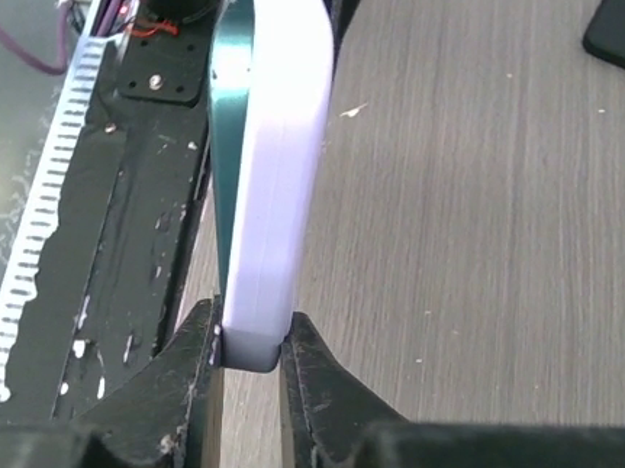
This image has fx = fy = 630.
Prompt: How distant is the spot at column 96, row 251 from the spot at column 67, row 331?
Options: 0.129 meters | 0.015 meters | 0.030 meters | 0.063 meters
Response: 0.063 meters

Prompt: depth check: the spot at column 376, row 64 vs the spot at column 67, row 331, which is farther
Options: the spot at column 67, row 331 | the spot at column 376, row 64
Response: the spot at column 376, row 64

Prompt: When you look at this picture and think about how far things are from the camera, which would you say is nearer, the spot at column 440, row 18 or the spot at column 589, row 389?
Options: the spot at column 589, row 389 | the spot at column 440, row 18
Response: the spot at column 589, row 389

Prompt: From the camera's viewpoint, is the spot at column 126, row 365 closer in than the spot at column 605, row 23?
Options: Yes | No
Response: Yes

